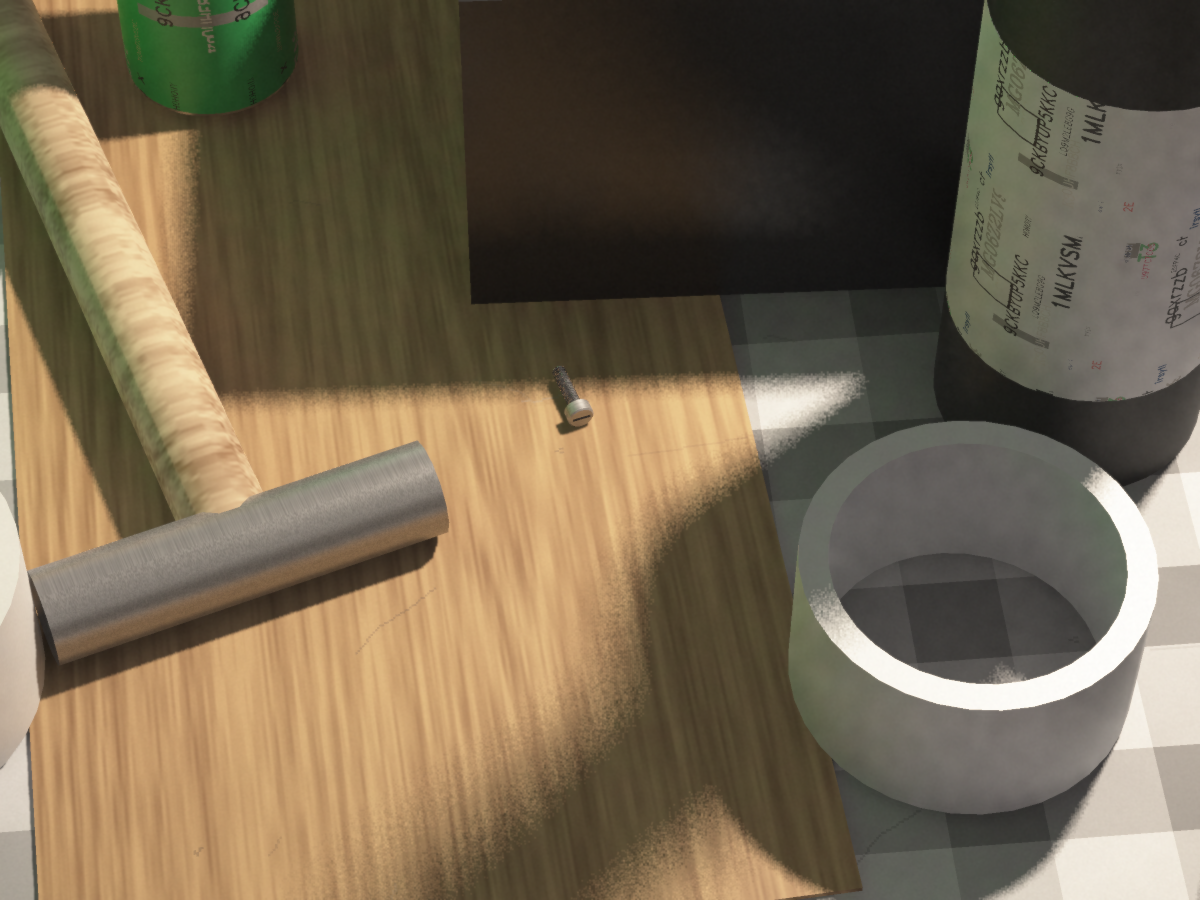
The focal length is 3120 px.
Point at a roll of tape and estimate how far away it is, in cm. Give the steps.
Pixel: (1002, 519)
Edge pixels: (937, 810), (1001, 424)
Apparent size = sqrt((1001 - 937)**2 + (810 - 424)**2) = 391 px
Physical size ~ 10.3 cm
Depth = focal length * physical size / apparent size = 3120 * 10.3 / 391 = 82.2 cm
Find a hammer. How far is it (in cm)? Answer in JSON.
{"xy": [174, 409], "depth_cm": 85.1}
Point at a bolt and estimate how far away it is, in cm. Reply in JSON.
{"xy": [575, 405], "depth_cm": 87.6}
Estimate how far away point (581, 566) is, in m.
0.850
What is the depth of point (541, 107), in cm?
84.7
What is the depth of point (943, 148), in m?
0.868
